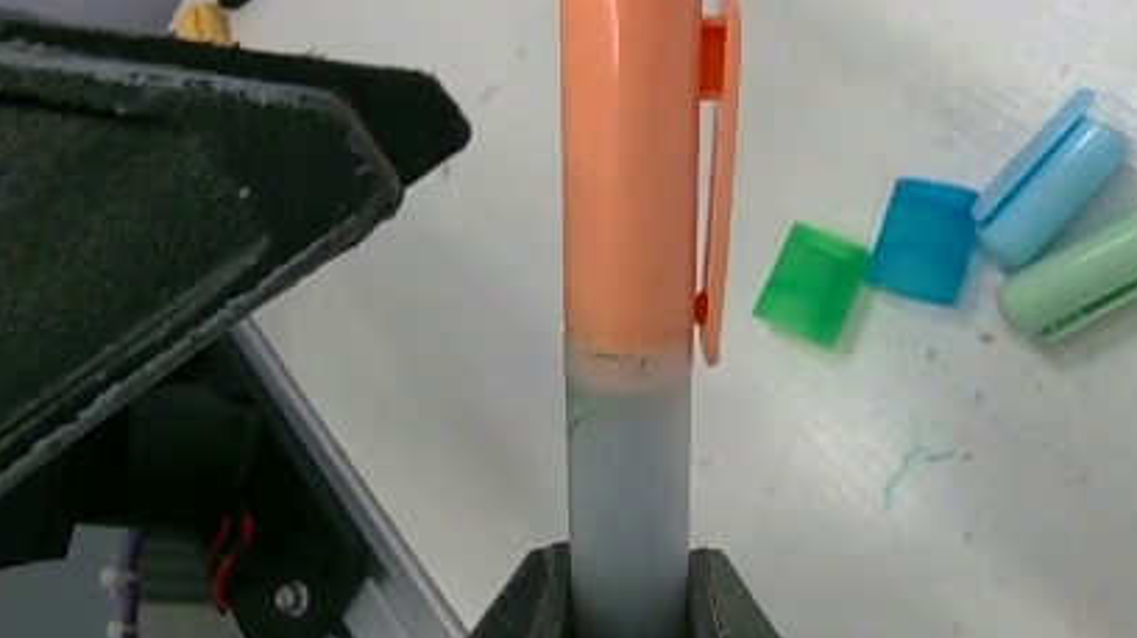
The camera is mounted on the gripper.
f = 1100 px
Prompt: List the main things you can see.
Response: Orange-capped marker, several coloured plastic caps, dark gripper parts, red wires

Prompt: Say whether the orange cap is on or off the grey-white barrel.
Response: The orange cap is on the barrel.

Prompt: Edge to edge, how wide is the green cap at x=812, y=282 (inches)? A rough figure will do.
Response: 1 inch.

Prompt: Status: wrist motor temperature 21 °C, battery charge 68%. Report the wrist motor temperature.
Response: The wrist motor temperature is 21 °C.

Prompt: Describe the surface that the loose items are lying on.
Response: They are lying on a whitish surface with small specks and marks.

